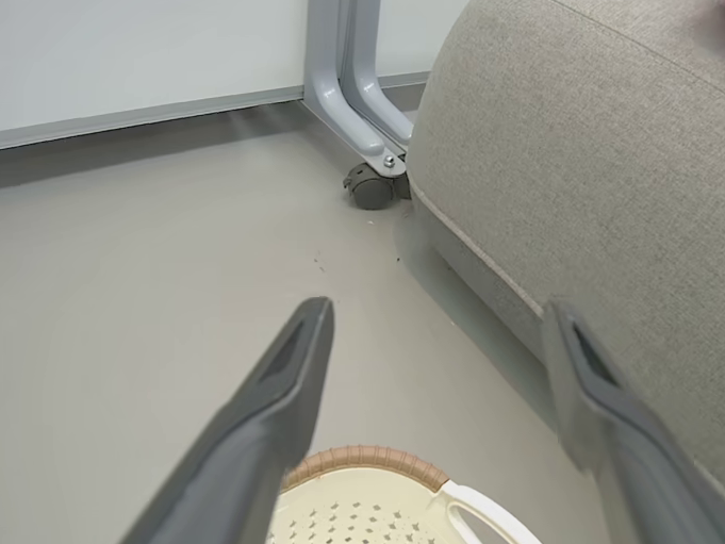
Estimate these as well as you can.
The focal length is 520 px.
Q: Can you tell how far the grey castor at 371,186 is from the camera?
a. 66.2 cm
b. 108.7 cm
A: a
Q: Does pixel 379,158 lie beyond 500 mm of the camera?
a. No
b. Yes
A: b
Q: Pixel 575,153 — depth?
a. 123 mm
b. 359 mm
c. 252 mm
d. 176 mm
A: b
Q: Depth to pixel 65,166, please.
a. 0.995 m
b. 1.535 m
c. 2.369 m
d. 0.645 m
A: d
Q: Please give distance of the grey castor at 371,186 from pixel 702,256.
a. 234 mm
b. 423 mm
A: b
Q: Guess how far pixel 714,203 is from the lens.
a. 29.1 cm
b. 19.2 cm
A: a
